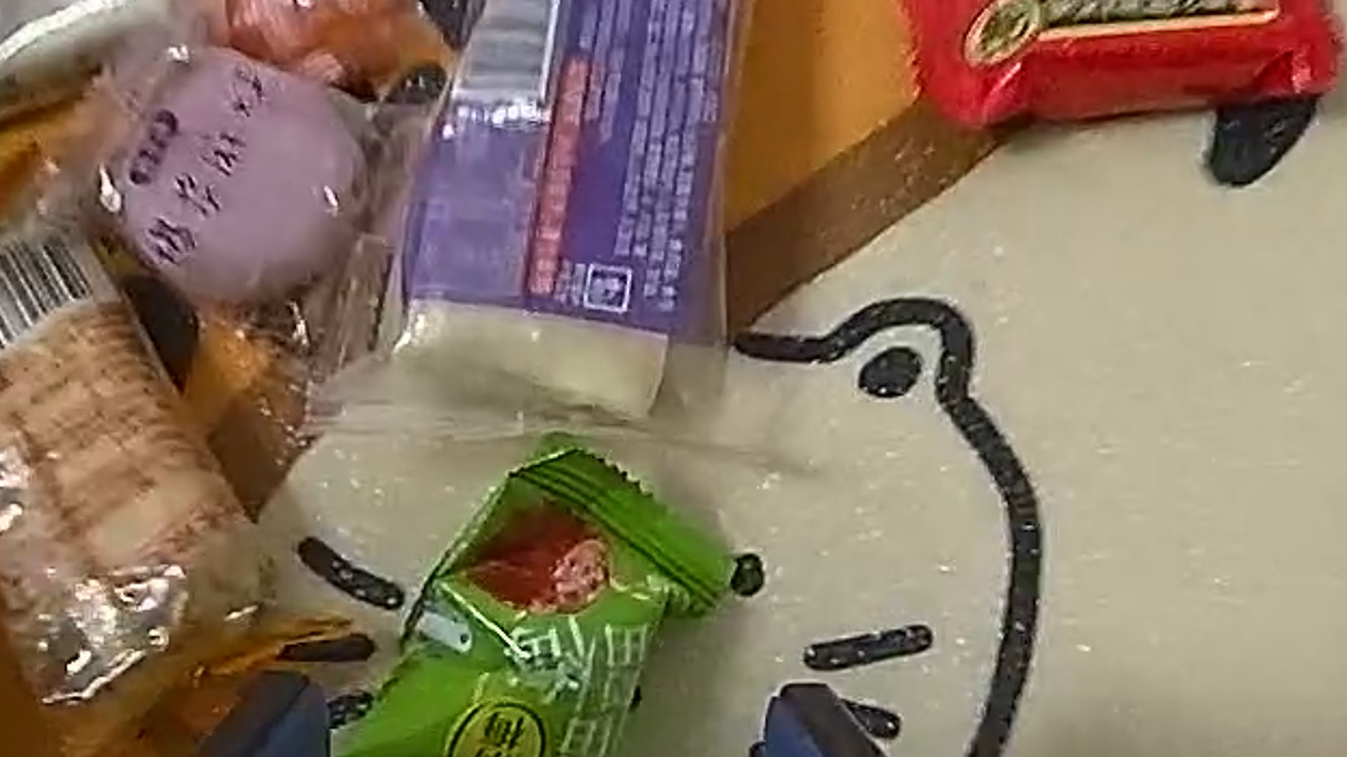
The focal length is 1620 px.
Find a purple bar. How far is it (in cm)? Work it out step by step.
Position in the image: (599, 68)
Edge pixels: (476, 23), (737, 63)
Size in the image = √((737 − 476)² + (63 − 23)²) = 264 px
True size ≈ 4.1 cm
Distance = focal length × true size ÷ size in the image = 1620 × 4.1 ÷ 264 = 25.2 cm
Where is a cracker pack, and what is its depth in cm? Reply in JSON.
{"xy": [81, 479], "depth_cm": 24.0}
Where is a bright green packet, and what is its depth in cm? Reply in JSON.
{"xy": [535, 673], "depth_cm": 20.8}
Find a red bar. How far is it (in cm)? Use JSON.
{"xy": [1118, 29], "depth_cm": 23.8}
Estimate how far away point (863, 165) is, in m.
0.260
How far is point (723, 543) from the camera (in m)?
0.240
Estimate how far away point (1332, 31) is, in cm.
23.5
